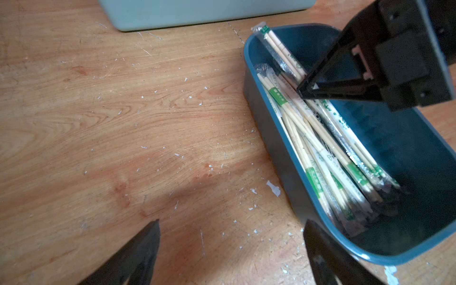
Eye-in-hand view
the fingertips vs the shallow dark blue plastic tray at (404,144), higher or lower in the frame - Lower.
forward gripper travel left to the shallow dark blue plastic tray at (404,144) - 102 millimeters.
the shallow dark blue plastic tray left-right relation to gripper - Right.
